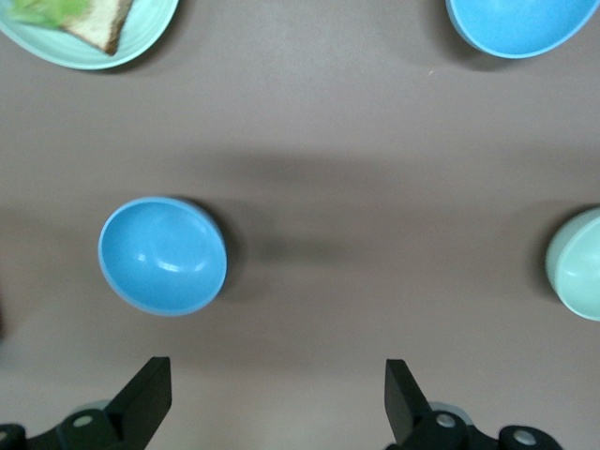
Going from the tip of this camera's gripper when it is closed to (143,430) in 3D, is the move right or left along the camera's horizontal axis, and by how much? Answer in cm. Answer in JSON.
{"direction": "left", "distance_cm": 4.5}

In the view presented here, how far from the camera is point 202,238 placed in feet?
1.377

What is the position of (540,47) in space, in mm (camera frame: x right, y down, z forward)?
(214, -164, 325)

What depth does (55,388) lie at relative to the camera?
51.0cm

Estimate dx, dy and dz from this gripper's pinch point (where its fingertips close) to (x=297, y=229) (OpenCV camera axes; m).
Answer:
(0.004, -0.062, 0.264)

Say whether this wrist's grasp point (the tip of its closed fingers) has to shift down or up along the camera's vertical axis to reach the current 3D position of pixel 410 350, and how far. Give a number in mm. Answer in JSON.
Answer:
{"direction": "down", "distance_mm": 100}

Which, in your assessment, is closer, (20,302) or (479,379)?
(20,302)

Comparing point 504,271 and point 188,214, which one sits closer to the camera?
point 188,214

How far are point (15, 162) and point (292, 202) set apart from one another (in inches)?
12.32

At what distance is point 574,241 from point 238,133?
379mm

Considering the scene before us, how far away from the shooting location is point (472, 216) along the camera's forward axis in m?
0.423

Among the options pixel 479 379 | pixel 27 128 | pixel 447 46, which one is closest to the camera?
pixel 447 46

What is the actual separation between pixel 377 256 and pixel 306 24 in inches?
10.38

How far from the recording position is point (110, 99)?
0.380m

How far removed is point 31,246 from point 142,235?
0.149 metres

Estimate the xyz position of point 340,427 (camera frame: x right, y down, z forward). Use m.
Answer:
(0.056, 0.294, 0.533)

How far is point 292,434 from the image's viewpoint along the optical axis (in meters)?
0.537

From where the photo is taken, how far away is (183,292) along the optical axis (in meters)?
0.424

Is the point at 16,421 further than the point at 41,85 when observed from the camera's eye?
Yes

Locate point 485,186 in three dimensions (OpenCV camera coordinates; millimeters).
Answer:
(207, -49, 410)

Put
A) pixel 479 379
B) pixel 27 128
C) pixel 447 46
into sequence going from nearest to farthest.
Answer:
pixel 447 46, pixel 27 128, pixel 479 379

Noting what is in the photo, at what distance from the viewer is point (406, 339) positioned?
48.0 cm

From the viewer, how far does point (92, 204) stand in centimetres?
41.9

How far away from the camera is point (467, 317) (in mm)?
468

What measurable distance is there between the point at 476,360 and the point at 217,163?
1.394 feet

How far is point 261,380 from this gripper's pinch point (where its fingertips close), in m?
0.373

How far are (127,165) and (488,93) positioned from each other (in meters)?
0.398
